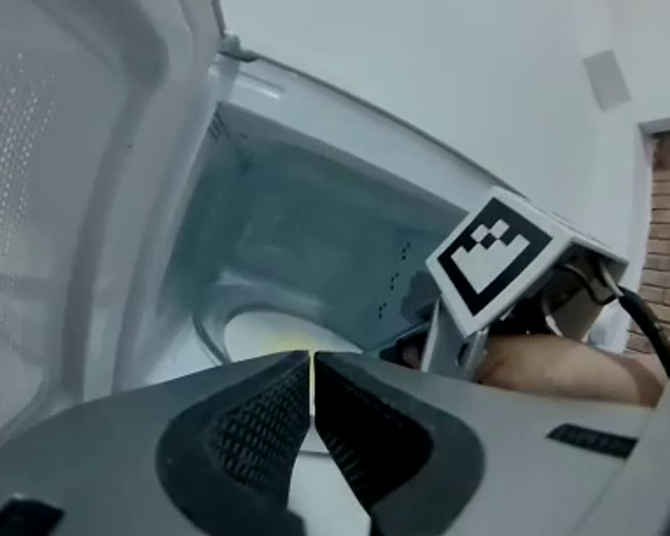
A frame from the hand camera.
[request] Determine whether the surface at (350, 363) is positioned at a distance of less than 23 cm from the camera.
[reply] Yes
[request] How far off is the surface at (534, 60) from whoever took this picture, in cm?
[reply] Around 57.2 cm.
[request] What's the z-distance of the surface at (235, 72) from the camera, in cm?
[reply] Maybe 10.9 cm.
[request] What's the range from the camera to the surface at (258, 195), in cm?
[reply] 36.7 cm, roughly.
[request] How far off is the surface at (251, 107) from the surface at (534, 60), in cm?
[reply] approx 98.5 cm
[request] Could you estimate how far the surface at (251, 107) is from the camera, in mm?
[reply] 117 mm.
